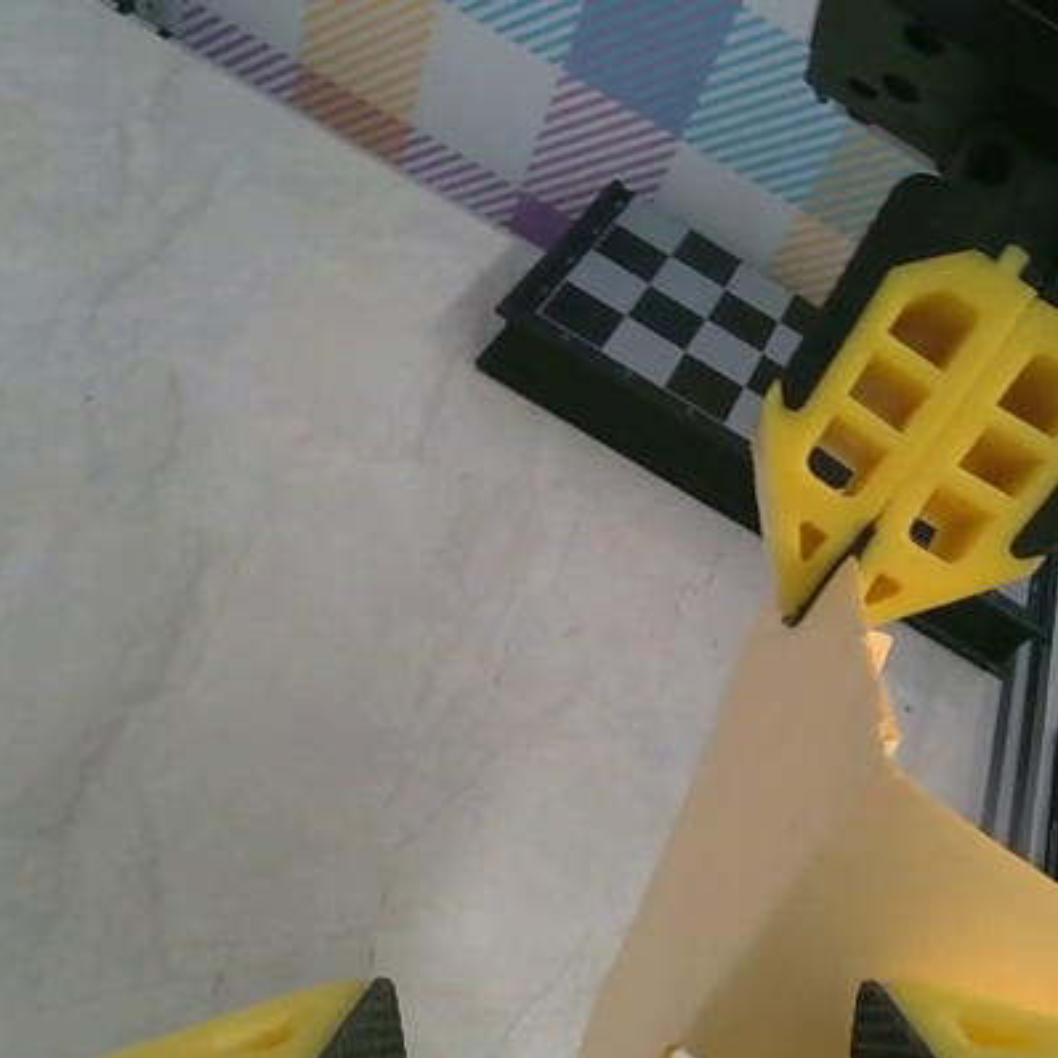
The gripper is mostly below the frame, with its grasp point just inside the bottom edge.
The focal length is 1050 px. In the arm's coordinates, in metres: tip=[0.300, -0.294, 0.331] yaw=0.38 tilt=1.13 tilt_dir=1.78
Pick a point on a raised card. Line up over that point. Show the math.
Raised card: pixel (846, 907)
Where the gripper would land: below the picture
Error right in the picture ≈ 0.025 m
Error up in the picture ≈ 0.016 m
Picture right, in the arm's axes = (cos(yaw), sin(yaw)) = (cos(0.38), sin(0.38)) = (0.929, 0.371)
Picture up, in the arm's axes = (-sin(yaw), cos(yaw)) = (-0.371, 0.929)
Move = error right × picture right + error up × picture up = 0.025 × (0.929, 0.371) + 0.016 × (-0.371, 0.929) = (0.017, 0.024) m
Target = tip + move = (0.300, -0.294) + (0.017, 0.024) = (0.317, -0.270) m
Distance to move = √(0.017² + 0.024²) = 0.029 m
Lined up before the move (within 0.02 m)? 0.029 ≥ 0.02, so no
